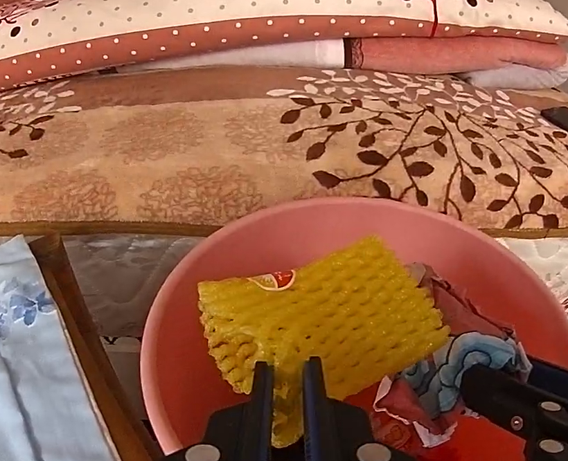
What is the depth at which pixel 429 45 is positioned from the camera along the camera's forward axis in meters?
0.519

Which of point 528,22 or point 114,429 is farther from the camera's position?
point 528,22

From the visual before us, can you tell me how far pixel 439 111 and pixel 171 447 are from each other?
1.417 ft

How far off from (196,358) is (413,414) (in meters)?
0.116

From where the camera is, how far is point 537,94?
57.1cm

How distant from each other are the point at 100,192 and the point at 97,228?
31mm

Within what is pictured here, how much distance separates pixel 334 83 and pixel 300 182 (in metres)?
0.198

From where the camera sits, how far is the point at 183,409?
18.1 cm

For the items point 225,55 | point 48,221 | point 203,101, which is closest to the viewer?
point 48,221

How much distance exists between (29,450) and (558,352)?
0.913 feet

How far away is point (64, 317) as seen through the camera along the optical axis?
0.225 metres

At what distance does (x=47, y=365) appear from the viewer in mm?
195

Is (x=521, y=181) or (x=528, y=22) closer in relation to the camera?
(x=521, y=181)

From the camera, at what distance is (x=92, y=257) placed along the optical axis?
374mm

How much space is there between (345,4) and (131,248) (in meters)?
0.377

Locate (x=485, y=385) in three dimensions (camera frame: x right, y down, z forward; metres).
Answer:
(0.077, 0.058, 0.141)

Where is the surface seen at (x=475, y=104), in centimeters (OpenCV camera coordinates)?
(24.1, -16.3, 48.7)

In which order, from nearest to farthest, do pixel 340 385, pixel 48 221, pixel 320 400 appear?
pixel 320 400 < pixel 340 385 < pixel 48 221

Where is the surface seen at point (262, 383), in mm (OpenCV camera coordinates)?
(-5, 37, 99)

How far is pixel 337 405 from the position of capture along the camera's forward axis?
0.094 meters

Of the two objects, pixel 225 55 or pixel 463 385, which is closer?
pixel 463 385

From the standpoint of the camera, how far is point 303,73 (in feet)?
1.694

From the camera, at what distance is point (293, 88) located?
1.529ft
